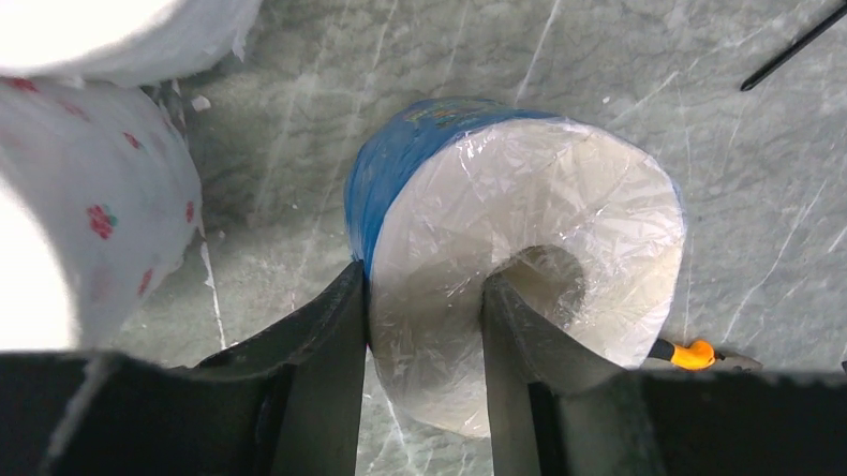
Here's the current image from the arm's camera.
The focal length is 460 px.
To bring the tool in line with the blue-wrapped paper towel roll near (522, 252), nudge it right.
